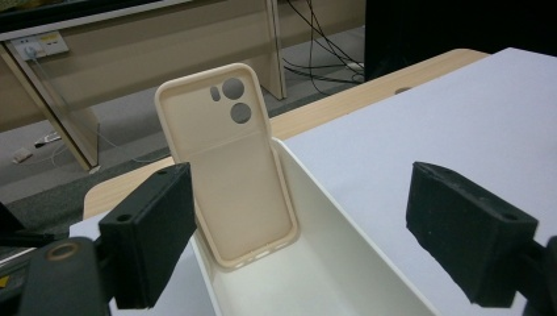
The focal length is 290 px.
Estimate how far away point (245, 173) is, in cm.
25.0
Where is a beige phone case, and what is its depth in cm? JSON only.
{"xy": [212, 111], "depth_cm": 23.0}
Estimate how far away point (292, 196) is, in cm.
26.2
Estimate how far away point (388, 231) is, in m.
0.273
